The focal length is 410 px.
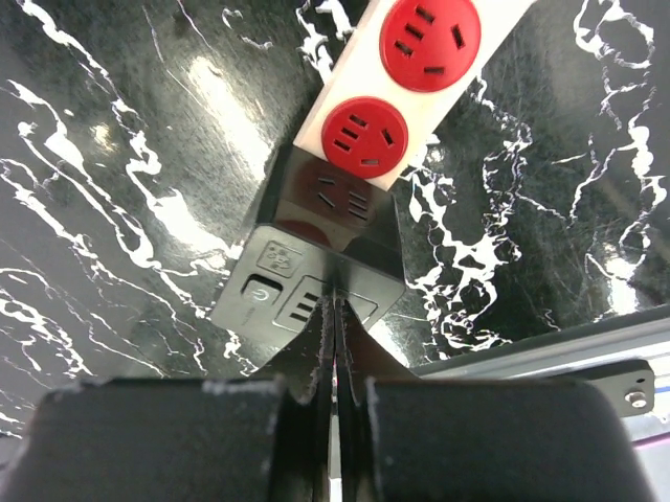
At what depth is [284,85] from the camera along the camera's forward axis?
19.1cm

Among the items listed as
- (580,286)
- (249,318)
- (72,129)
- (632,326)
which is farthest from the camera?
(632,326)

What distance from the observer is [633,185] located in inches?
8.51

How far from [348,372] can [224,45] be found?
0.530 ft

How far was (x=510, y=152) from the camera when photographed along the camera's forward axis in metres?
0.207

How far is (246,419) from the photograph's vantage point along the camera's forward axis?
3.2 cm

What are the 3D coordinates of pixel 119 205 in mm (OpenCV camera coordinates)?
(-128, -29, 238)

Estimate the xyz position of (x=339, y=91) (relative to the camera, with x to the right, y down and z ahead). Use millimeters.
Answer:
(0, -66, 164)

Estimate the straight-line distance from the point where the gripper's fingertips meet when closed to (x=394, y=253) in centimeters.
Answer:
3.1

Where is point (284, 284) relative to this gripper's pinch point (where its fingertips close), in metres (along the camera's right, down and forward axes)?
(-0.018, -0.009, -0.004)

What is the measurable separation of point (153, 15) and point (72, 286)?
0.197 meters

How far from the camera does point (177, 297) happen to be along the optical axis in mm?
286

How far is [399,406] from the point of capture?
3.3cm

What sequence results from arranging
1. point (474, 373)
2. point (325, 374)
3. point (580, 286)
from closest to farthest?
point (325, 374)
point (580, 286)
point (474, 373)

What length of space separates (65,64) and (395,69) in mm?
153

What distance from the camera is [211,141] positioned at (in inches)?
8.28

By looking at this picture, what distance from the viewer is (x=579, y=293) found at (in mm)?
268

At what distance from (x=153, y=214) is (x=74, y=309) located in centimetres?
12.1

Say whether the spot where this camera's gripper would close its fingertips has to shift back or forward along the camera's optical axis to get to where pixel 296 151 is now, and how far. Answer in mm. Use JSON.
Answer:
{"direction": "forward", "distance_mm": 25}

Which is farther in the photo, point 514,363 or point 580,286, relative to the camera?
point 514,363

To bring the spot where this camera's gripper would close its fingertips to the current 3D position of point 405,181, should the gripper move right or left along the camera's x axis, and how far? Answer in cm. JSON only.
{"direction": "right", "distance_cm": 3.7}

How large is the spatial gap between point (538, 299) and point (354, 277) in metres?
0.184

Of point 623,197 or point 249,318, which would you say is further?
point 623,197

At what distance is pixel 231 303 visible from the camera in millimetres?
152

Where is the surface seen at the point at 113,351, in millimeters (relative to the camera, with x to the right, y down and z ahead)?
(-183, 78, 330)

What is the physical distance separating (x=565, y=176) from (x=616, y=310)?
122mm

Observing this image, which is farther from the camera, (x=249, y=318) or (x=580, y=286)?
(x=580, y=286)
